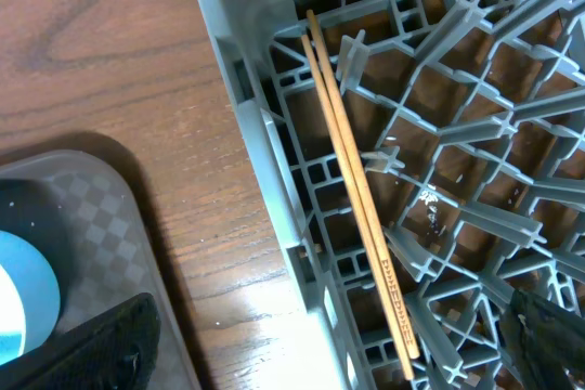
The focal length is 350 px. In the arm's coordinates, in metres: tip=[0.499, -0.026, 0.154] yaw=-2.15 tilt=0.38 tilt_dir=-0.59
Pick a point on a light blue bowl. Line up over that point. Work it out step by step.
Light blue bowl: pixel (20, 282)
Where the gripper would land: (325, 234)
Offset right in the image: about -0.191 m
Offset up in the image: about -0.028 m
Image right, in the arm's axes = (cos(yaw), sin(yaw)) = (cos(-2.15), sin(-2.15)) = (-0.547, -0.837)
Image up, in the arm's axes = (-sin(yaw), cos(yaw)) = (0.837, -0.547)
Move = offset right * image right + offset up * image up = -0.191 * (-0.547, -0.837) + (-0.028) * (0.837, -0.547) = (0.081, 0.175) m
Goal = tip + move = (0.499, -0.026) + (0.081, 0.175) = (0.580, 0.149) m
Length of the move = sqrt(0.081^2 + 0.175^2) = 0.193 m
Already lined up (within 0.02 m)? 0.193 >= 0.02, so no
